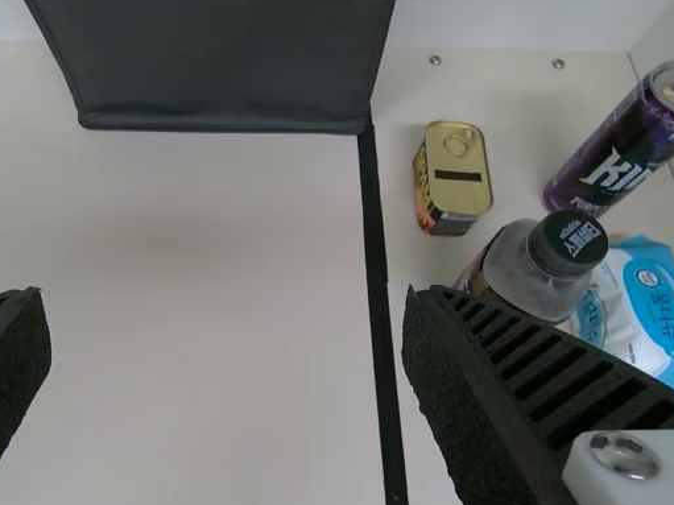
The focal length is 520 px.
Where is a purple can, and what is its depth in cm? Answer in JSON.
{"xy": [619, 150], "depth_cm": 41.7}
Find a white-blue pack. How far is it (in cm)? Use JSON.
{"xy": [643, 309], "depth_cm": 41.3}
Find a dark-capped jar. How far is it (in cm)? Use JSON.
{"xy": [540, 270], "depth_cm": 31.9}
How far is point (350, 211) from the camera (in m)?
0.51
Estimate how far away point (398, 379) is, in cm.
43.8
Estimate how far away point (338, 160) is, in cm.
52.9
